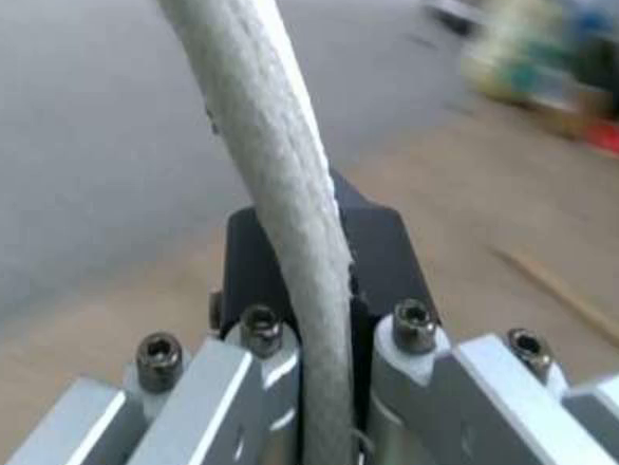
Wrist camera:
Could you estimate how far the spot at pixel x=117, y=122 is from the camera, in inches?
about 41.2 inches

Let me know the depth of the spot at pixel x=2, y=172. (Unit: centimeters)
about 85.1 centimeters

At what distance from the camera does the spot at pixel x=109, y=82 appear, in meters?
about 1.164 meters

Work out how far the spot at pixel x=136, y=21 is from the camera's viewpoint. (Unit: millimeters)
about 1481 millimeters

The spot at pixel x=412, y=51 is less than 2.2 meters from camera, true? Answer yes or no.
yes

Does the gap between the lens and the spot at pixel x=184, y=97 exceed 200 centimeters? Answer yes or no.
no

